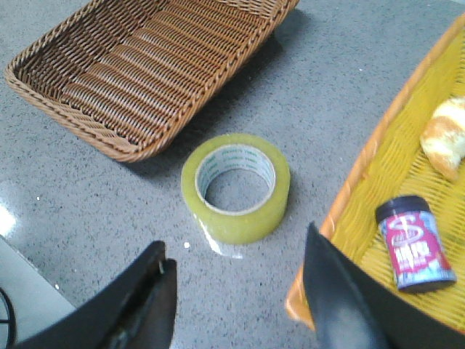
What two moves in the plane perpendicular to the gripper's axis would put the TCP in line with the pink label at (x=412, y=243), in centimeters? Right by 15.0 cm, then down by 9.8 cm
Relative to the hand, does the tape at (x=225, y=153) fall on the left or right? Left
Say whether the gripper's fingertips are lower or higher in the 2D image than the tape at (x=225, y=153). Lower
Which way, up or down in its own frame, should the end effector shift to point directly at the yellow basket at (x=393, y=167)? Down
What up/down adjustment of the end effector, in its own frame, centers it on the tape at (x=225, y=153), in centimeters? Down by 5.2 cm
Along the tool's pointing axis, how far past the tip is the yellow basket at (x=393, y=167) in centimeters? 25.1 cm
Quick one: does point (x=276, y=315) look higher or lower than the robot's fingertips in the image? Lower
